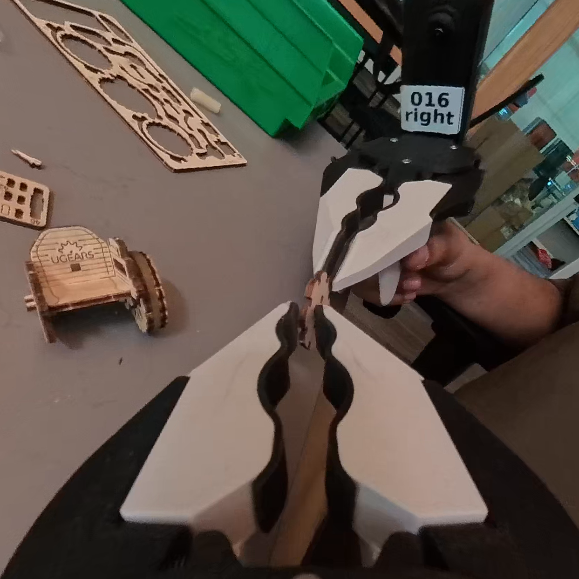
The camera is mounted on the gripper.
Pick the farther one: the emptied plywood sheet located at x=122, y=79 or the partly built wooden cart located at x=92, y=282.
The emptied plywood sheet.
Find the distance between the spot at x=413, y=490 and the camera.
Approx. 6.2 cm.
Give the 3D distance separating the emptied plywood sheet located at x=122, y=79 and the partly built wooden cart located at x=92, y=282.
Approx. 21.4 cm.
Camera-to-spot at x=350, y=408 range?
Approx. 8.2 cm.
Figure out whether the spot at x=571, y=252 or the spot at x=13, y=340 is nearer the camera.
The spot at x=13, y=340.
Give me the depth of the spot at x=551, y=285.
Approx. 35.0 cm.
